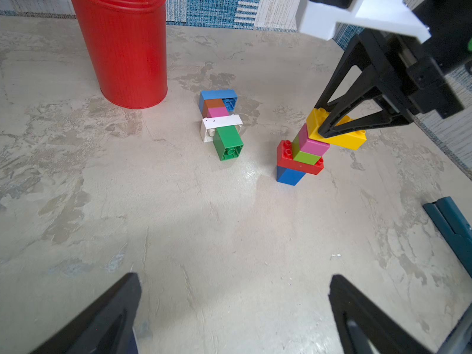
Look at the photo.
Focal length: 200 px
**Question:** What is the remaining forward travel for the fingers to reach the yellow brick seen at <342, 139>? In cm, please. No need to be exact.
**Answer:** Around 17 centimeters to go.

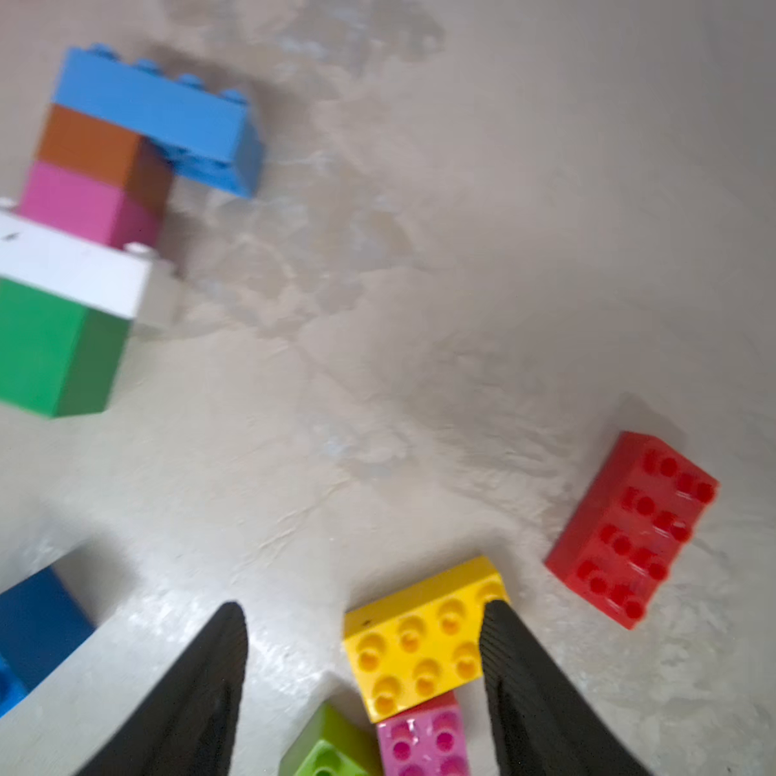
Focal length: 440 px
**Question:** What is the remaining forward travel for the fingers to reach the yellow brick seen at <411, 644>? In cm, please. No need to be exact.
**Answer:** Around 4 centimeters to go.

